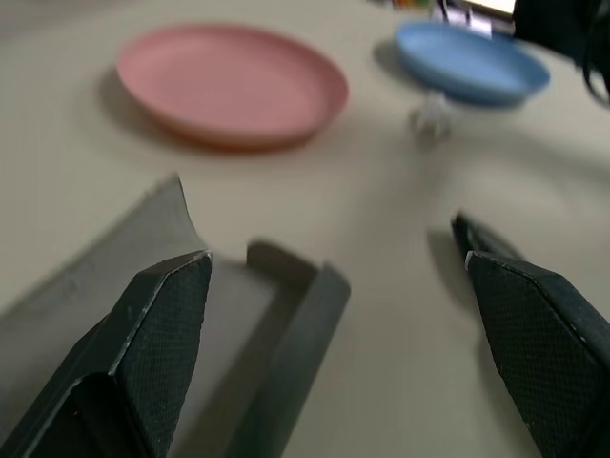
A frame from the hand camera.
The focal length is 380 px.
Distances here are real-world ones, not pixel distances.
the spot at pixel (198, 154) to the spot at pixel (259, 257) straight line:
109 millimetres
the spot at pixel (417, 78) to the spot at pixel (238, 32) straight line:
201 millimetres
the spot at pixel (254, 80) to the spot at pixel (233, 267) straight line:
214 millimetres
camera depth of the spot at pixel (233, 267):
195 millimetres
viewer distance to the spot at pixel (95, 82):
304 millimetres
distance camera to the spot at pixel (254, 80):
340 millimetres
